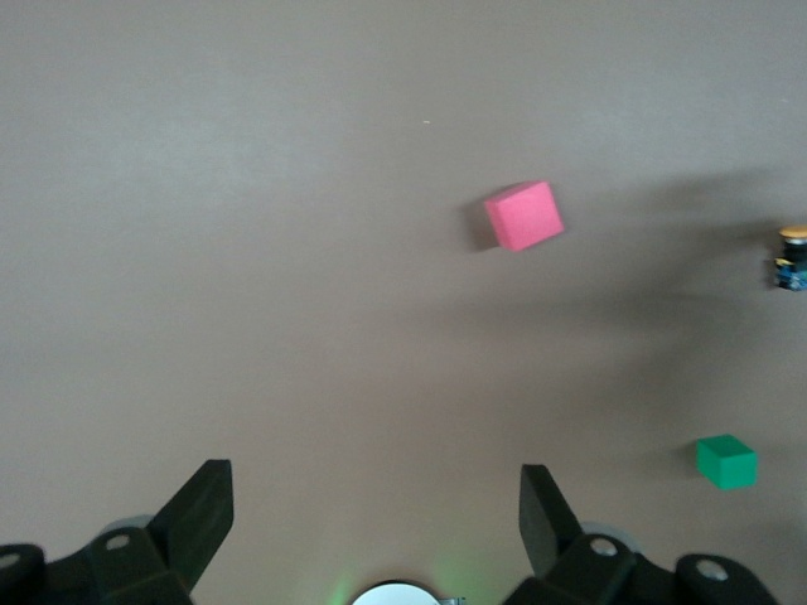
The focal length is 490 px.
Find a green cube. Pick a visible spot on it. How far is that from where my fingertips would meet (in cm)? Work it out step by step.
Where the fingertips would meet: pixel (376, 492), depth ≈ 16.4 cm
Green cube: pixel (726, 460), depth ≈ 64.4 cm
Forward = object depth - fingertip depth = 64.4 - 16.4 = 48.0 cm
Right of the fingertips ≈ 43.5 cm
Down from the fingertips ≈ 14.1 cm
Total distance = √(forward² + right² + down²) = √(48.0² + 43.5² + 14.1²) = 66.3 cm
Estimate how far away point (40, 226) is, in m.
0.561
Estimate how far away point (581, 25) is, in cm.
54.9
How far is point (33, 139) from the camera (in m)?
0.538
